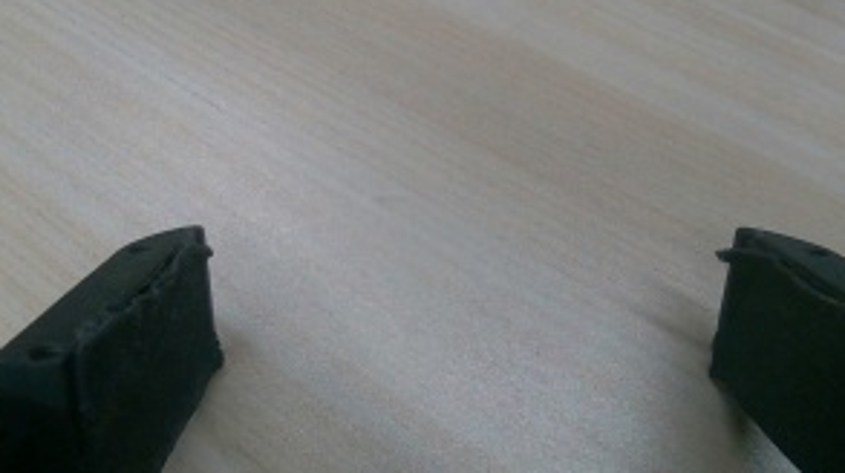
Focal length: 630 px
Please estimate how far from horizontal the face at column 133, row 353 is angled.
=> 82 degrees.
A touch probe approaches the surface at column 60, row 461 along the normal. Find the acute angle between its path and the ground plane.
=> 48 degrees.
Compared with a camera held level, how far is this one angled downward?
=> 63 degrees.
